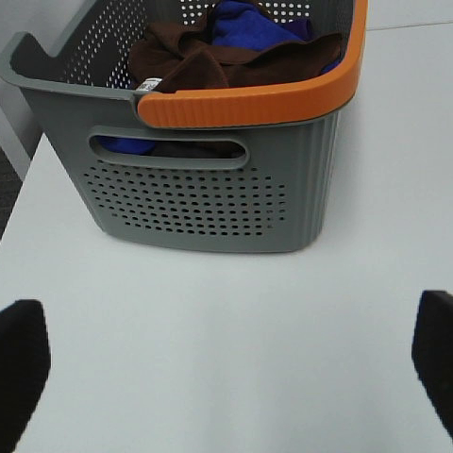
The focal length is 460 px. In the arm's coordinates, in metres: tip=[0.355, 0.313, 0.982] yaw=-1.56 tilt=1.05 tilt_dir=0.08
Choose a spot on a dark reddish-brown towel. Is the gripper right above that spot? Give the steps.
Dark reddish-brown towel: at (212, 58)
Going straight down, the gripper lands: below the picture
Offset right in the picture ~ -0.030 m
Offset up in the picture ~ 0.359 m
Picture right, in the arm's axes = (cos(yaw), sin(yaw)) = (cos(-1.56), sin(-1.56)) = (0.011, -1.000)
Picture up, in the arm's axes = (-sin(yaw), cos(yaw)) = (1.000, 0.011)
Move = offset right * picture right + offset up * picture up = -0.030 * (0.011, -1.000) + 0.359 * (1.000, 0.011) = (0.359, 0.034) m
New position = tip + move = (0.355, 0.313) + (0.359, 0.034) = (0.714, 0.347) m
Length of the move = sqrt(0.359**2 + 0.034**2) = 0.361 m
Lined up (within 0.02 m)? 0.361 >= 0.02, so no
